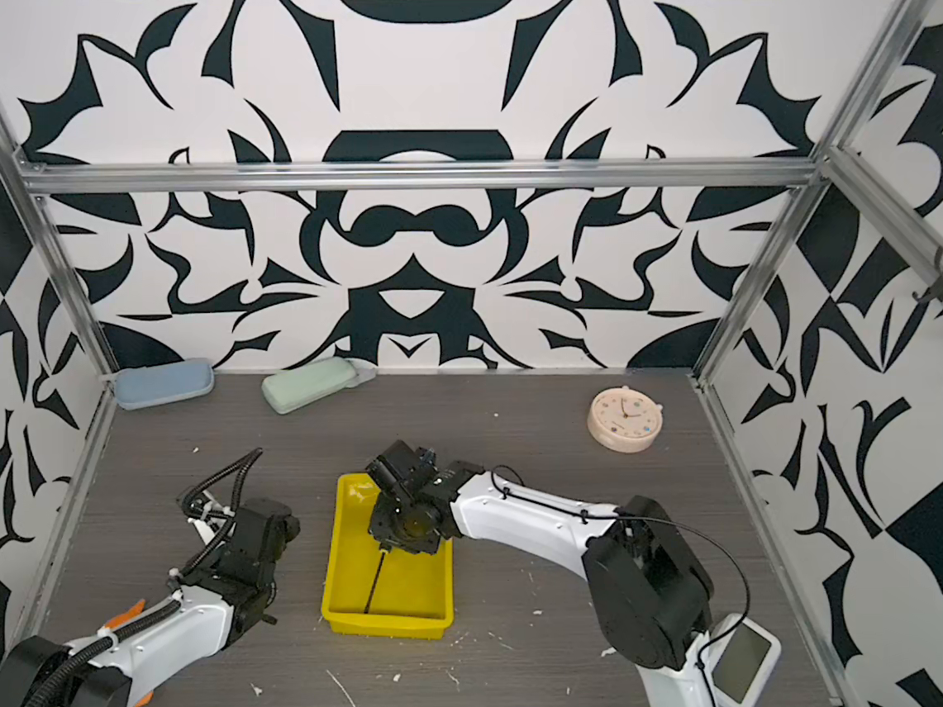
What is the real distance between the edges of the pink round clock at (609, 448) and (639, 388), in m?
0.140
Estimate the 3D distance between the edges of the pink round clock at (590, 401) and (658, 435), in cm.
13.0
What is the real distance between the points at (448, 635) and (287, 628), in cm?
23.5
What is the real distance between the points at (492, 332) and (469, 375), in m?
0.098
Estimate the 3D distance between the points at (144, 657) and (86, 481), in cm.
71.4
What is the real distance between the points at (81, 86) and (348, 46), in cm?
37.3
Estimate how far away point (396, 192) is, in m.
0.999
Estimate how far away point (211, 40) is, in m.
0.828
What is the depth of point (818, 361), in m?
0.964
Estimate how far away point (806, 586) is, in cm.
99.1
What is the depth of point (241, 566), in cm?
70.7
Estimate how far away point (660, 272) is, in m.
1.110
